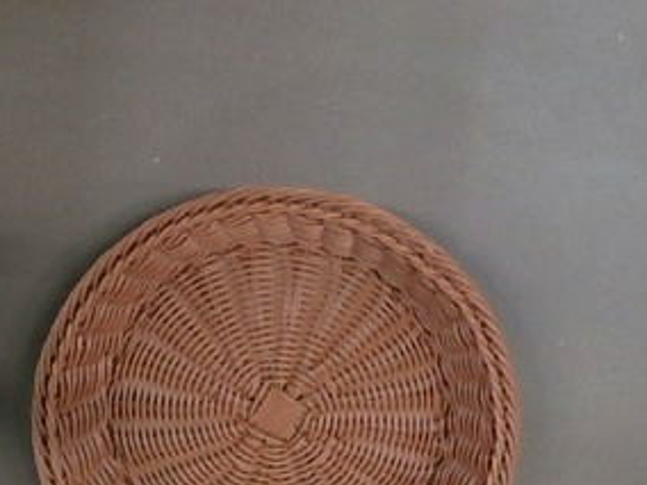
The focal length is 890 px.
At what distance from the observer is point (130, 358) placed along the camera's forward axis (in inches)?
21.71

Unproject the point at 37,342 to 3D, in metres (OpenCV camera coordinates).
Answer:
(-0.185, 0.065, 0.565)

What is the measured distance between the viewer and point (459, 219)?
0.564m

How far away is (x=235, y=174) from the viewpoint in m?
0.558

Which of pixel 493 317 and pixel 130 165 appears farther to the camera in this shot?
pixel 130 165

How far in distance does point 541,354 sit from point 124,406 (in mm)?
271

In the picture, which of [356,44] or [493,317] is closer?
[493,317]

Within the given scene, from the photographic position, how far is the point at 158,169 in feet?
1.827

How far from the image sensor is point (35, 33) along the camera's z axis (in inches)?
21.58

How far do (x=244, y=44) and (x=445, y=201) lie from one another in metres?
0.158

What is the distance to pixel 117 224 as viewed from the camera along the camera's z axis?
1.835ft

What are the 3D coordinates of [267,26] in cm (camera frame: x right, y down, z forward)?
(-3.4, -13.2, 55.1)

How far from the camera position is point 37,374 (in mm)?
515

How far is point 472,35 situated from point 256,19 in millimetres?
133

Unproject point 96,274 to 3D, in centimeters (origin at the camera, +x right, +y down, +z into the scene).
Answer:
(-13.2, 1.9, 51.1)

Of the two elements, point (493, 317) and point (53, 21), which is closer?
point (493, 317)

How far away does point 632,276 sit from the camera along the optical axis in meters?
0.571

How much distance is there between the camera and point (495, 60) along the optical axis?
1.825 feet

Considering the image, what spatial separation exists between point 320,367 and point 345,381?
1.8 cm

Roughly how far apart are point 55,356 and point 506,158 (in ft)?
0.989

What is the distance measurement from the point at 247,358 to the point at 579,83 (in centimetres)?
26.9
